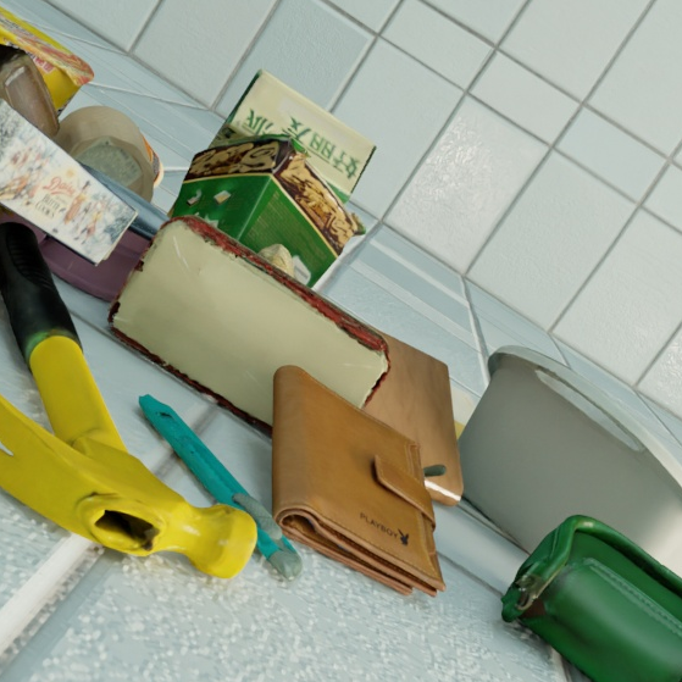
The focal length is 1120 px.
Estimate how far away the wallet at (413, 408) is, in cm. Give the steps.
Edge pixels: (402, 342), (433, 500)
Physical span ≈ 11.4 cm
Span in the image = √((433 - 402)² + (500 - 342)²) = 161 px
Depth = focal length × physical span / span in the image = 1120 × 11.4 / 161 = 79.3 cm
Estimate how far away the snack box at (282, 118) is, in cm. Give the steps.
Edge pixels: (233, 107), (356, 186)
Physical span ≈ 12.7 cm
Span in the image = √((356 - 233)² + (186 - 107)²) = 146 px
Depth = focal length × physical span / span in the image = 1120 × 12.7 / 146 = 97.4 cm
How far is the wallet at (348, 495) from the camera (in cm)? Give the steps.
Edge pixels: (279, 368), (443, 589)
Physical span ≈ 15.5 cm
Span in the image = √((443 - 279)² + (589 - 368)²) = 275 px
Depth = focal length × physical span / span in the image = 1120 × 15.5 / 275 = 63.1 cm
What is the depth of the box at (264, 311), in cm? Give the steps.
Edge pixels: (139, 261), (365, 406)
Physical span ≈ 16.9 cm
Span in the image = √((365 - 139)² + (406 - 261)²) = 269 px
Depth = focal length × physical span / span in the image = 1120 × 16.9 / 269 = 70.4 cm
